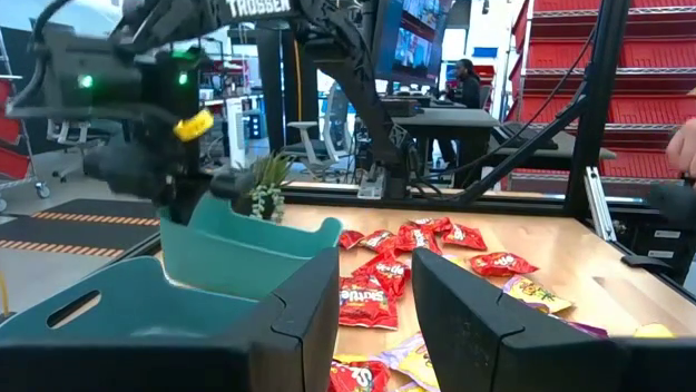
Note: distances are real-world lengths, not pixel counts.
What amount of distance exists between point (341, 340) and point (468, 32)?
4092 millimetres

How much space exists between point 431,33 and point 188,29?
1.198 meters

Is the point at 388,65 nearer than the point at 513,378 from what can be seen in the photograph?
No

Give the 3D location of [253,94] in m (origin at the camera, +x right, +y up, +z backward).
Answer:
(-1.200, 1.290, -4.582)

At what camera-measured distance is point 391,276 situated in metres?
0.454

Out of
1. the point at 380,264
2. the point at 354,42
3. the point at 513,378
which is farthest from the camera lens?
the point at 354,42

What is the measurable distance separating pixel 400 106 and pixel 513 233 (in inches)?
28.08

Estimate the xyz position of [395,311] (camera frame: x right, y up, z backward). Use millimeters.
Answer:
(53, -127, -397)

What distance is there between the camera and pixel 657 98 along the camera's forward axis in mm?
2628

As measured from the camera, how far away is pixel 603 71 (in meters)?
0.653

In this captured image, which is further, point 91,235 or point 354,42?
point 91,235

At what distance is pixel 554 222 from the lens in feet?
2.281

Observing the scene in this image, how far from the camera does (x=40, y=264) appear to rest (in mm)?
2270

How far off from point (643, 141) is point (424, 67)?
7.542 ft

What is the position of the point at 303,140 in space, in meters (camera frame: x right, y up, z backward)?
(-0.391, 0.482, -3.176)

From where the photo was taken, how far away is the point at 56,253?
95.41 inches

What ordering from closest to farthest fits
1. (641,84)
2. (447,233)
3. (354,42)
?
(354,42) < (447,233) < (641,84)

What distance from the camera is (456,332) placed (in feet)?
0.247

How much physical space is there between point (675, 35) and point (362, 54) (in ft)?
10.267

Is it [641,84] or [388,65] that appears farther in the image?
[641,84]

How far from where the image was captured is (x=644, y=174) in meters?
2.680

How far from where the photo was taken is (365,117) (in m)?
0.656

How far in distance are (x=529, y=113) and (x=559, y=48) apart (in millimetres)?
381
